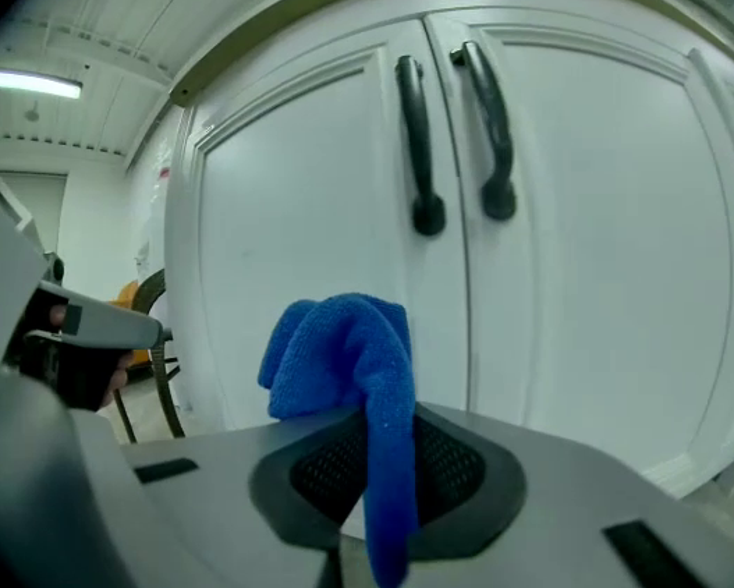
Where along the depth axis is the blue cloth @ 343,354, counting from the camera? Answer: 9.8 centimetres
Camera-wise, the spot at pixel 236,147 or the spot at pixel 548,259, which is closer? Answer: The spot at pixel 548,259
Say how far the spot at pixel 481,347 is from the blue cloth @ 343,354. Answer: 7.6 centimetres
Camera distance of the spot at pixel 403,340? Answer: 9.3 centimetres
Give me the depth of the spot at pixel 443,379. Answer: 11.6 centimetres
